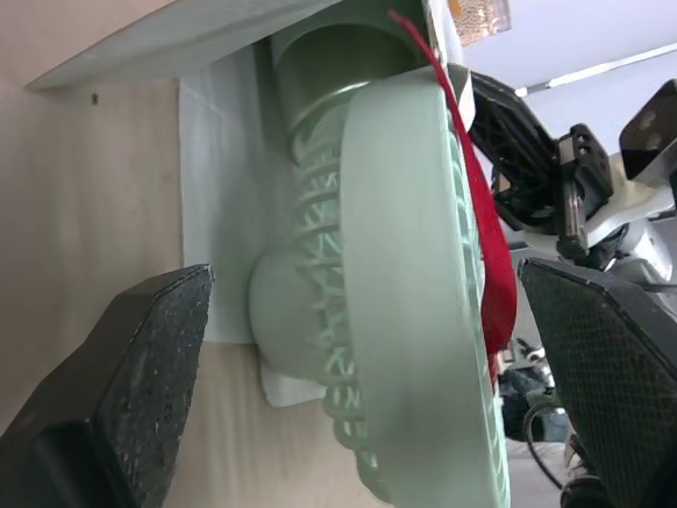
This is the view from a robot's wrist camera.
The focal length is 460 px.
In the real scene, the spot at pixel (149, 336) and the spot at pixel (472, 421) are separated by 5.9 centimetres, point to point.
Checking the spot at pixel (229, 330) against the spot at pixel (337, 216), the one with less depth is the spot at pixel (337, 216).
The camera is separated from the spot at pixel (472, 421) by 8.6 centimetres.
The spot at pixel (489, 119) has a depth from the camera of 22.6 centimetres.
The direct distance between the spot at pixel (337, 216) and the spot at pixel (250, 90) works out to 10.7 centimetres.
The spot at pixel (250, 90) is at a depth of 18.3 centimetres.
